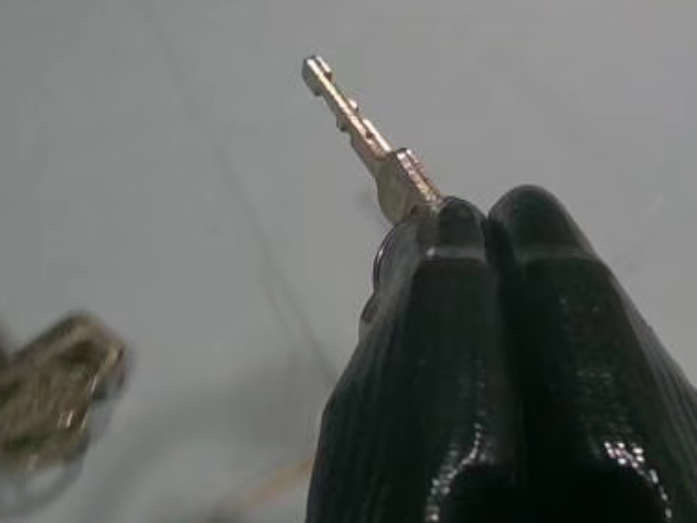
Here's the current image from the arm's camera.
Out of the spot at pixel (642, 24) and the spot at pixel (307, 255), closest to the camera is the spot at pixel (307, 255).
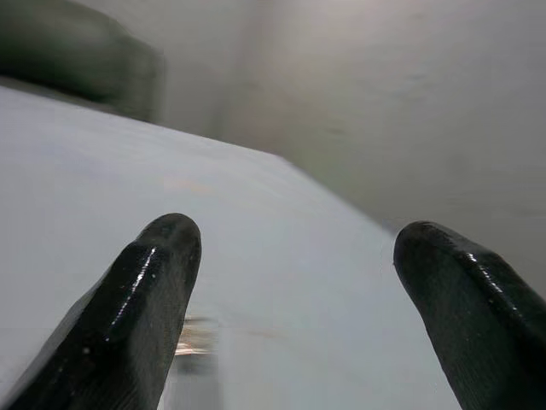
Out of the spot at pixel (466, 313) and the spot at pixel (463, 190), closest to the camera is the spot at pixel (466, 313).
